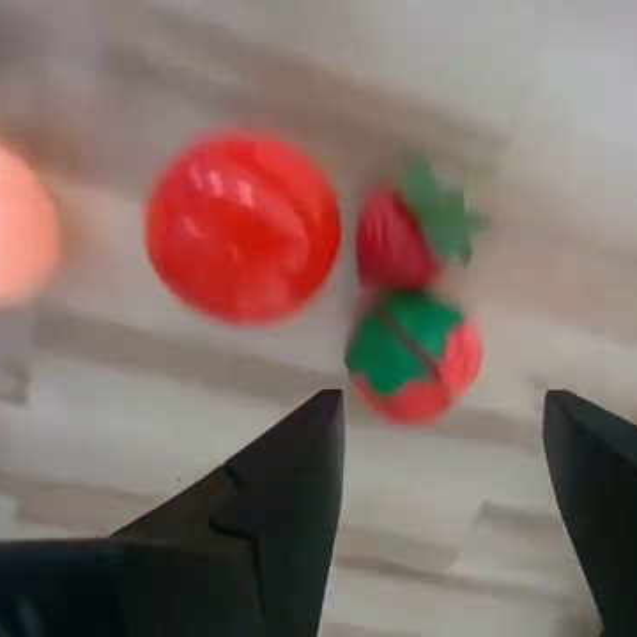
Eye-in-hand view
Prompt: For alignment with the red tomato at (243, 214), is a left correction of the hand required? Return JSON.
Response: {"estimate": true}

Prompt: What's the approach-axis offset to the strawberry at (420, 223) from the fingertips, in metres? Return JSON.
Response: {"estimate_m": 0.072}

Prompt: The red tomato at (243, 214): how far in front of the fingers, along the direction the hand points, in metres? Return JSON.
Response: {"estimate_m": 0.055}

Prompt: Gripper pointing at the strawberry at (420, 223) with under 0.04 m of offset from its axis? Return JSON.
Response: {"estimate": true}

